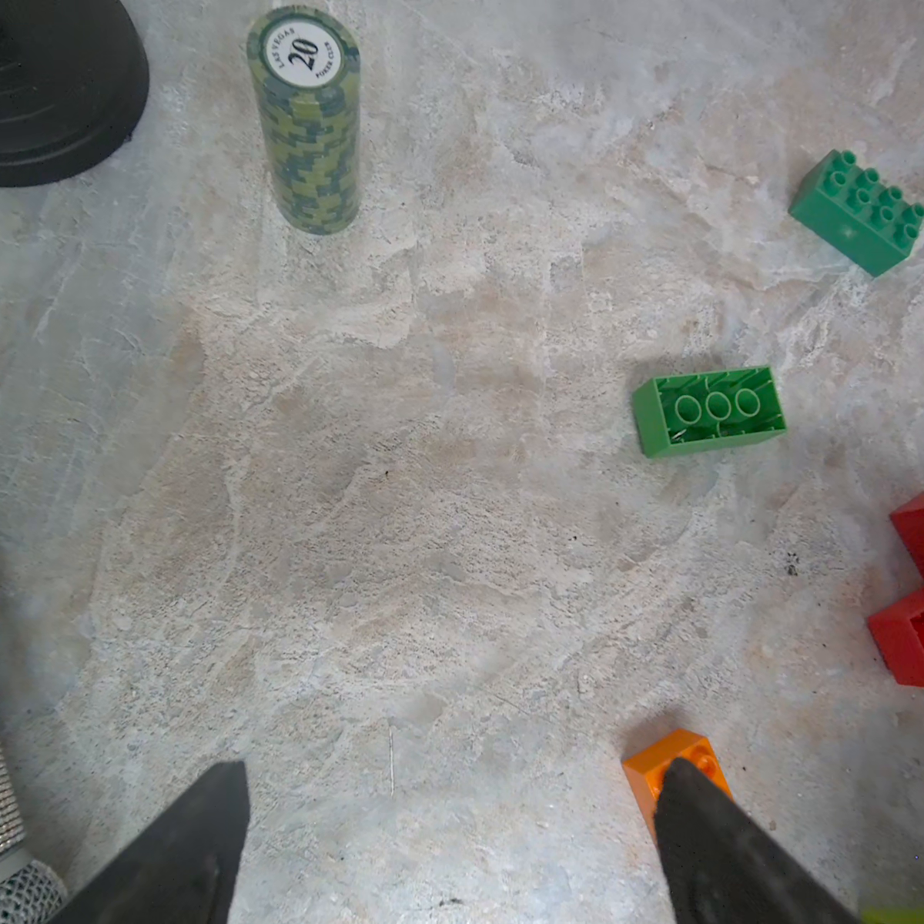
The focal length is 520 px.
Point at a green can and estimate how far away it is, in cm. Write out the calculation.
Position in the image: (300, 43)
Endpoints: (263, 128), (358, 110)
Size in the image = √((358 − 263)² + (128 − 110)²) = 97 px
Actual size ≈ 3.6 cm
Depth = focal length × actual size ÷ size in the image = 520 × 3.6 ÷ 97 = 19.3 cm
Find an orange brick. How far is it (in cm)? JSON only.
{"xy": [639, 771], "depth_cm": 20.3}
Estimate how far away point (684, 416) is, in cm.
24.0
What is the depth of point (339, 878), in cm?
18.8
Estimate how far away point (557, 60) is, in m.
0.288
